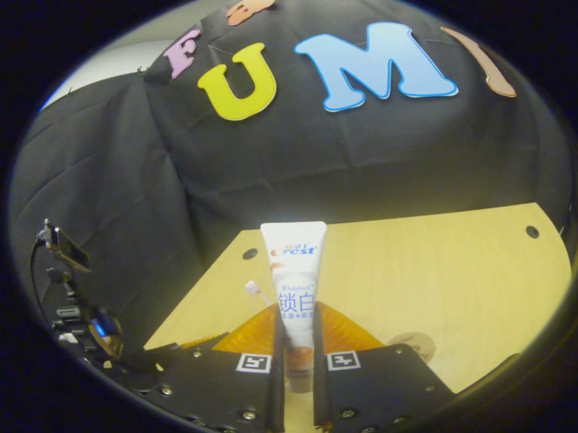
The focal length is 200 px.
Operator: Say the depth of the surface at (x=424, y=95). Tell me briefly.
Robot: The surface at (x=424, y=95) appears at a camera distance of 27.5 cm.
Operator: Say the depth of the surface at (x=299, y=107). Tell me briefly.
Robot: The surface at (x=299, y=107) appears at a camera distance of 48.0 cm.
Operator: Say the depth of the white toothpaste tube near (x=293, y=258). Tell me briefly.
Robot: The white toothpaste tube near (x=293, y=258) appears at a camera distance of 10.9 cm.
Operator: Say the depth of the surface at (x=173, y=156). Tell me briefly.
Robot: The surface at (x=173, y=156) appears at a camera distance of 84.2 cm.
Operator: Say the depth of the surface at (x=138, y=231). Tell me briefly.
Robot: The surface at (x=138, y=231) appears at a camera distance of 74.8 cm.
